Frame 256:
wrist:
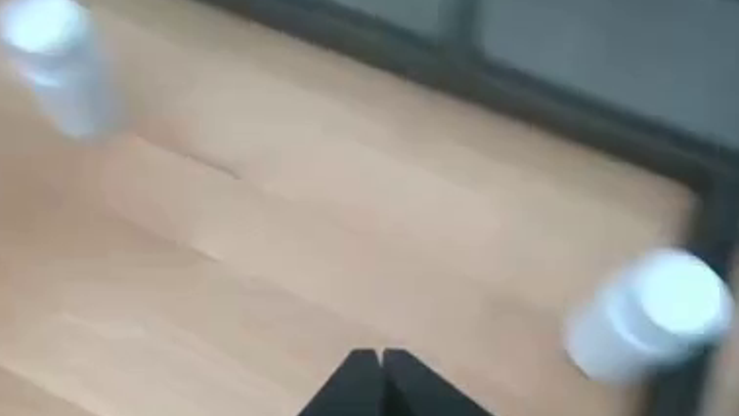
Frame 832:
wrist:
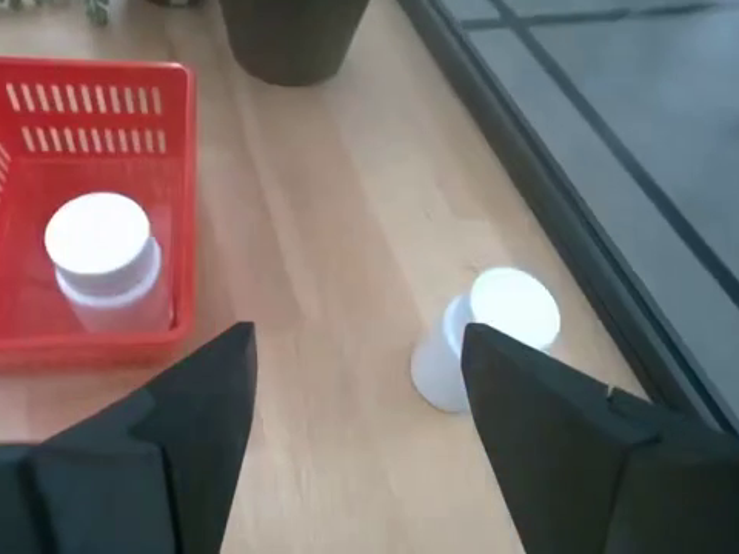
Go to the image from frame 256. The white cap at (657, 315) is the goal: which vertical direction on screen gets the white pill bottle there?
down
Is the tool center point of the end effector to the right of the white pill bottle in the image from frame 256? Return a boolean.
true
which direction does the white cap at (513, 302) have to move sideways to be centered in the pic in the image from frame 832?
left
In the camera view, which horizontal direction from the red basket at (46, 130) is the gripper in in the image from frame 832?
right
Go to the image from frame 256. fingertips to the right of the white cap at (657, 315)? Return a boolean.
false
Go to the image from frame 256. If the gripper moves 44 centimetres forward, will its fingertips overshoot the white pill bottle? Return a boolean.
true
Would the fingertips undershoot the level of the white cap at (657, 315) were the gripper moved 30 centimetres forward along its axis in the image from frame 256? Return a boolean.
false
